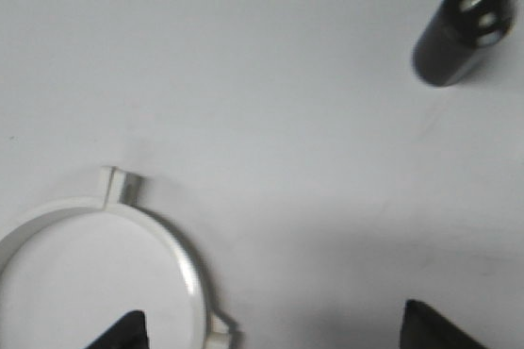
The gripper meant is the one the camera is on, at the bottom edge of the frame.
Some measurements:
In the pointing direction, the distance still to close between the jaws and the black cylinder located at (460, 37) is 4.1 inches.
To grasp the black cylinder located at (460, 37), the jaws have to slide right.
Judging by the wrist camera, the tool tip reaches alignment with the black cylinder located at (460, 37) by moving up.
